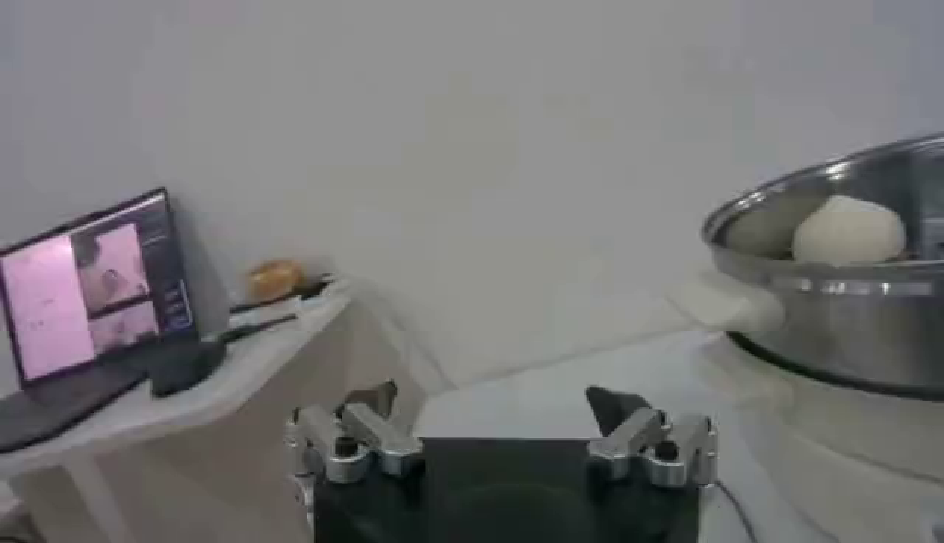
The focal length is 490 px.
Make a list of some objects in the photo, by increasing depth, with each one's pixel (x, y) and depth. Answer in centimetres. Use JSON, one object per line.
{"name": "metal steamer pot", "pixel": [879, 329], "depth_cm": 24.5}
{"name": "white steamed bun", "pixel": [844, 230], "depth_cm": 39.5}
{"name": "laptop", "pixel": [90, 303], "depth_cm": 77.9}

